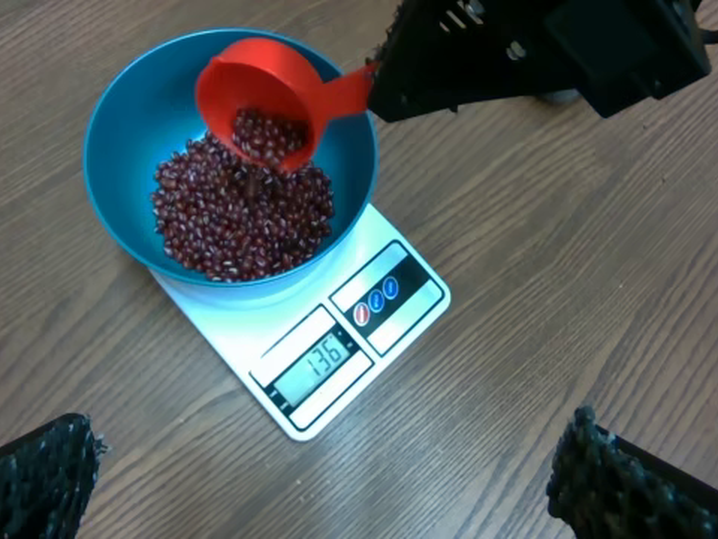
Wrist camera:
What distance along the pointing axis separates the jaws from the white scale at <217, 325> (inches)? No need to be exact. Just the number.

8

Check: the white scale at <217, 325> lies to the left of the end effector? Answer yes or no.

yes

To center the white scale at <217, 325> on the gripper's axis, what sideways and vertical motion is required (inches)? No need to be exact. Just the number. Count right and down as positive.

(-3, 4)

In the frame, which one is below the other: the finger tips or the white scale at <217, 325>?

the finger tips

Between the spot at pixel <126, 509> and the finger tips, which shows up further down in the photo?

the spot at pixel <126, 509>

